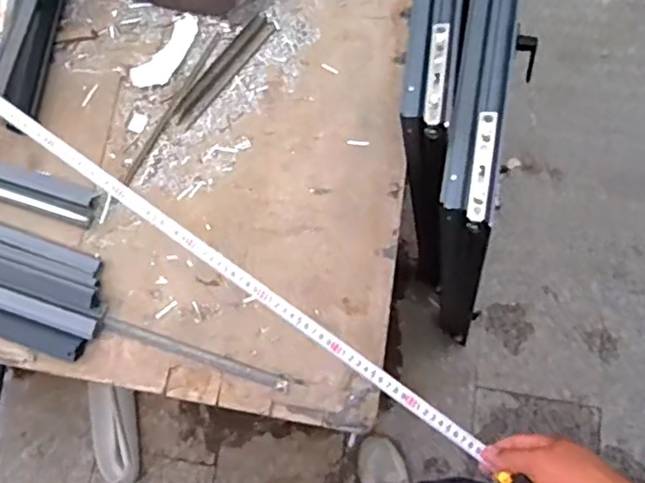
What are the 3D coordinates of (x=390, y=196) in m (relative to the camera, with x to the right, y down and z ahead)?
(0.094, -0.066, 0.894)

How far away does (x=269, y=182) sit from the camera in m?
0.908

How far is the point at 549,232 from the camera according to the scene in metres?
1.640

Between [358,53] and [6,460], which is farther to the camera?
[6,460]

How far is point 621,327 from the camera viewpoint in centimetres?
157.5

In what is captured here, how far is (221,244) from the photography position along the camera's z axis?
0.886m

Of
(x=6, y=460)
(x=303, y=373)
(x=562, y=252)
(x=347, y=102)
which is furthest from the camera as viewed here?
(x=562, y=252)

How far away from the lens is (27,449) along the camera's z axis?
1.434 meters

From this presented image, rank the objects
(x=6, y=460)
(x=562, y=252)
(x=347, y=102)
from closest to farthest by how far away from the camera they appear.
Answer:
(x=347, y=102) < (x=6, y=460) < (x=562, y=252)

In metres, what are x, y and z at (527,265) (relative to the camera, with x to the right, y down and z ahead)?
(0.510, 0.057, 1.594)

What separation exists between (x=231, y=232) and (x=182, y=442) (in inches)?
30.35

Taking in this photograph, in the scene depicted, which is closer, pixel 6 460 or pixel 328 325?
pixel 328 325

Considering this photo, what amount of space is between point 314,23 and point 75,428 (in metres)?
1.078

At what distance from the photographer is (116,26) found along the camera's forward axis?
0.995 meters

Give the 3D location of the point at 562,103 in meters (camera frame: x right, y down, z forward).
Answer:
(0.647, -0.380, 1.722)

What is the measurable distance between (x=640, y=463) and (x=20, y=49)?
1.562 meters

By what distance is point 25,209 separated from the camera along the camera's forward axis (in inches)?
34.66

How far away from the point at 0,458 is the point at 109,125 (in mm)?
965

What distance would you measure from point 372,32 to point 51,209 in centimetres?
57.2

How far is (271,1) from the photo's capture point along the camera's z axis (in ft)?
3.310

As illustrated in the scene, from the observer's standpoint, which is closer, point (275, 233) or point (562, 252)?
point (275, 233)

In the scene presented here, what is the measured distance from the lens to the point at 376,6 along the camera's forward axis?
980 mm

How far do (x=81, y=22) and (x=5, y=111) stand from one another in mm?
391
